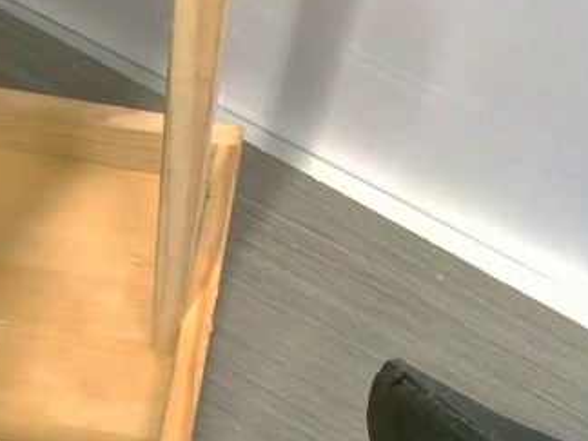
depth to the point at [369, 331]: 505 millimeters
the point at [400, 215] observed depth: 553 millimeters
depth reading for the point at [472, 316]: 522 millimeters
